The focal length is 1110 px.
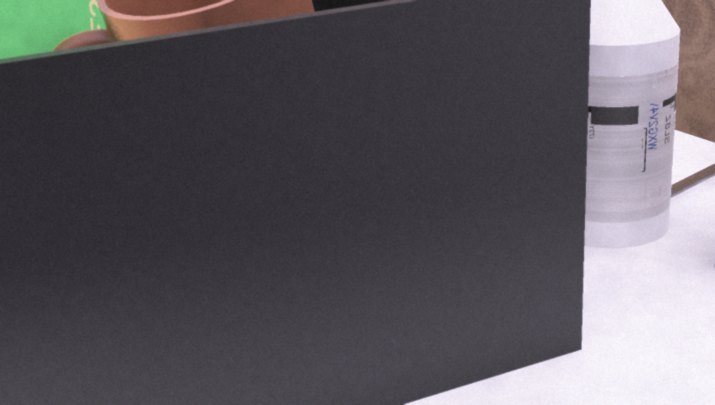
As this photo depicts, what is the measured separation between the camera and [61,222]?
380 millimetres

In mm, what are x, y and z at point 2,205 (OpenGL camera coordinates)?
(-118, -1, -369)

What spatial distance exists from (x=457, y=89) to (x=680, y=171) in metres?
0.323

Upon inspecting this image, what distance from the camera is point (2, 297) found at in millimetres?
379

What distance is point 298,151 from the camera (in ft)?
1.348

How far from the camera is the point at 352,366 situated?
17.83 inches

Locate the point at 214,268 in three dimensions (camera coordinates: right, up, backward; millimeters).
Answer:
(-53, -24, -411)

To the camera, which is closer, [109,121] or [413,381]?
[109,121]

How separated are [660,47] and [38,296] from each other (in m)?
0.342

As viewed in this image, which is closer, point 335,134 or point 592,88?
point 335,134

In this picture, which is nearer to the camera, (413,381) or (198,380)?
(198,380)

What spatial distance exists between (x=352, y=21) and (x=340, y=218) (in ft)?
0.249

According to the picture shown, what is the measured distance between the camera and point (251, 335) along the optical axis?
427 millimetres

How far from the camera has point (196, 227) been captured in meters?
0.403

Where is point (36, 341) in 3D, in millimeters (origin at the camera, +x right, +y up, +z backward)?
(-112, -49, -390)

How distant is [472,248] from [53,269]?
0.559 feet

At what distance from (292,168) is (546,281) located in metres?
0.136

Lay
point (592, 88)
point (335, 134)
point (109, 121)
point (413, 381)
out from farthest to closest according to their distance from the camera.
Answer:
point (592, 88)
point (413, 381)
point (335, 134)
point (109, 121)

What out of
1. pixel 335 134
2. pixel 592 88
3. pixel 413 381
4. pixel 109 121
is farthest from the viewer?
pixel 592 88

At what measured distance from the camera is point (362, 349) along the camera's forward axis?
452 mm

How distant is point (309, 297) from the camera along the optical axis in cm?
43.3

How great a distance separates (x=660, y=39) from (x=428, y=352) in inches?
8.54

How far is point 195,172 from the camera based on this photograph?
1.298ft
